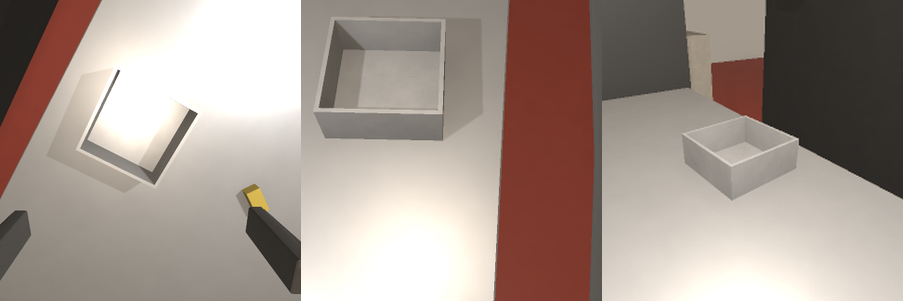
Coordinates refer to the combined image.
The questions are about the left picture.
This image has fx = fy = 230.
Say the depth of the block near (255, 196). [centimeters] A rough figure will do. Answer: 45 centimeters
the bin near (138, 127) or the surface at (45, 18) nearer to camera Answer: the bin near (138, 127)
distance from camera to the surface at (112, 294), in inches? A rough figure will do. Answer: 21 inches
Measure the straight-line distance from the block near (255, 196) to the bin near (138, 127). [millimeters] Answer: 257 millimeters
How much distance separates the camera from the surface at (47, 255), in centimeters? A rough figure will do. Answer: 49 centimeters
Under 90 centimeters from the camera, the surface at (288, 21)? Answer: yes
